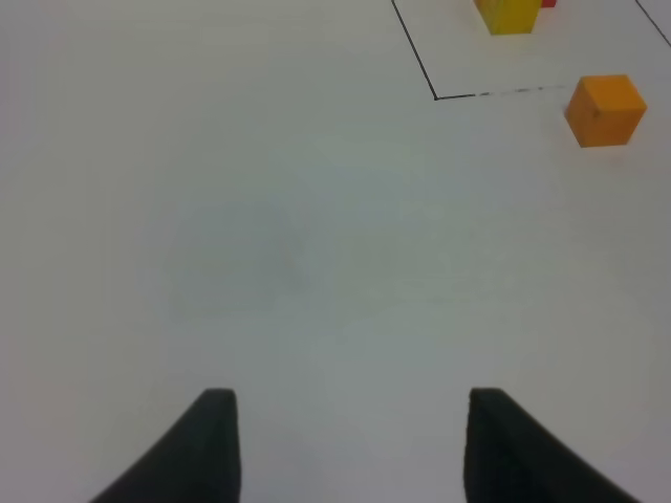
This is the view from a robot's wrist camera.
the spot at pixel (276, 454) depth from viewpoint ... 14 inches
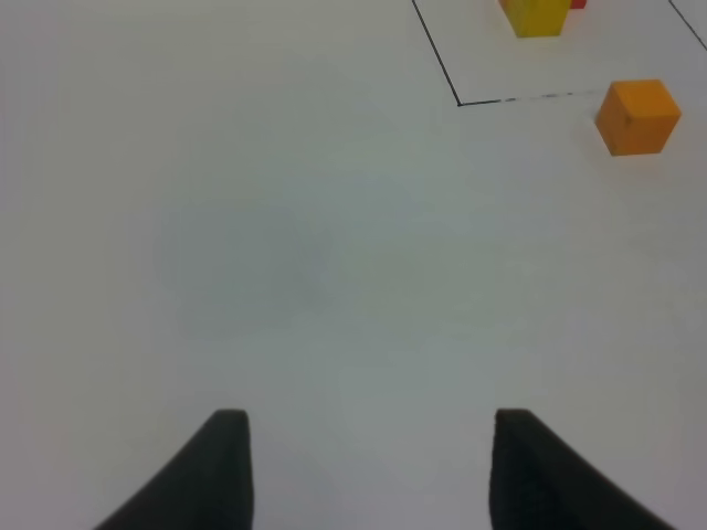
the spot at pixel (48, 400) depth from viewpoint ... 15 inches
